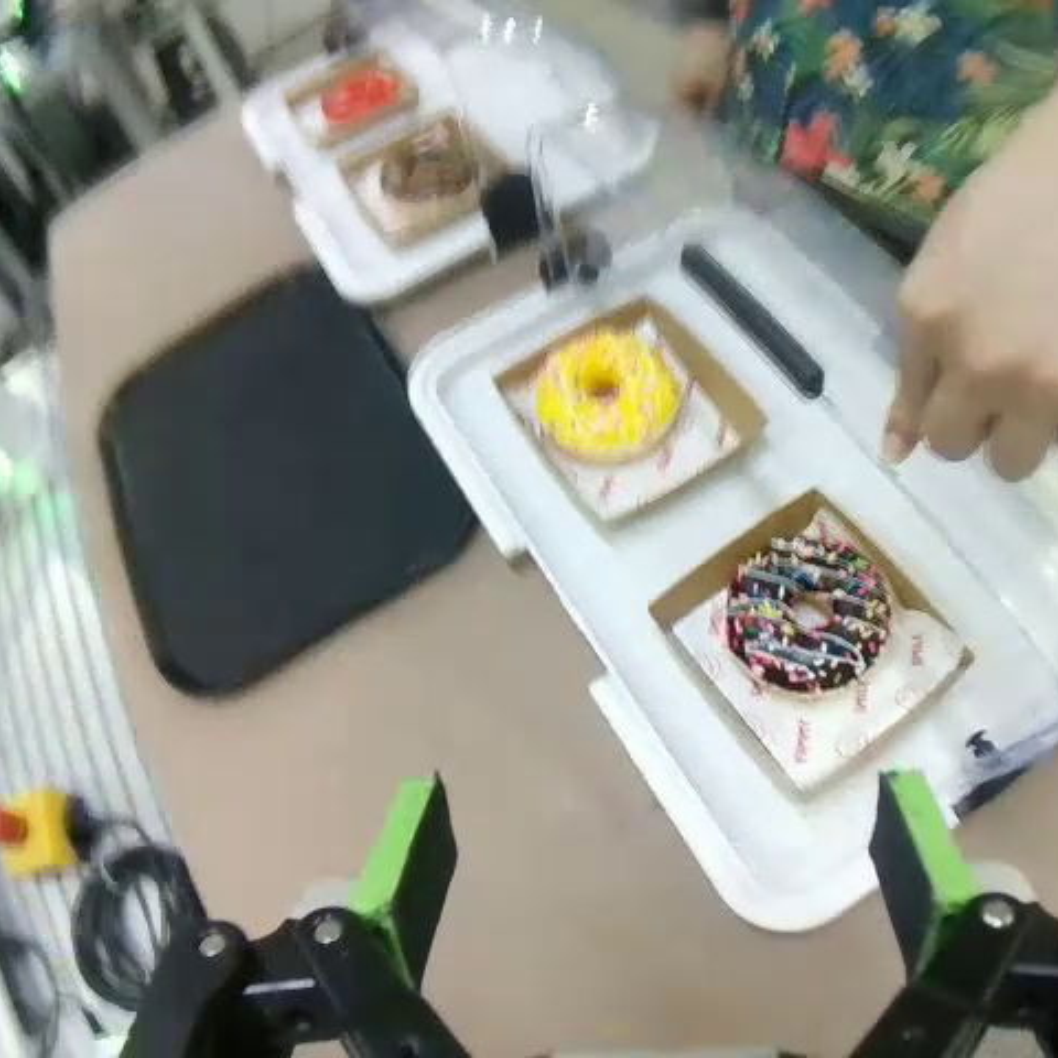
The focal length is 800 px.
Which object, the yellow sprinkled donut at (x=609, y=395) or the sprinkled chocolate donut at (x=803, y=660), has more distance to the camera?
The yellow sprinkled donut.

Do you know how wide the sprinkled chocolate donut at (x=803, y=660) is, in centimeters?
Around 8.4 cm.

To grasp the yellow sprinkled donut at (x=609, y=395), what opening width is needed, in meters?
Around 0.086 m.

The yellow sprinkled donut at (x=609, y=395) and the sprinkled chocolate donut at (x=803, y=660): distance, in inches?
Around 8.1 in.

